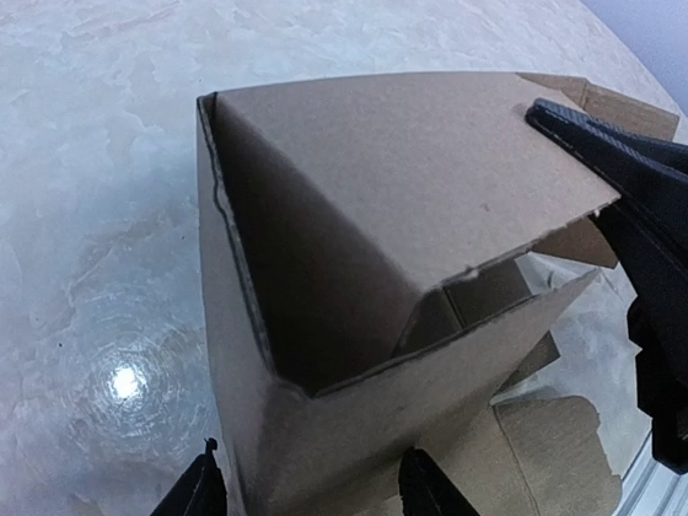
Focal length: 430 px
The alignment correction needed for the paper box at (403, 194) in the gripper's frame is 14mm to the right and 67mm up.
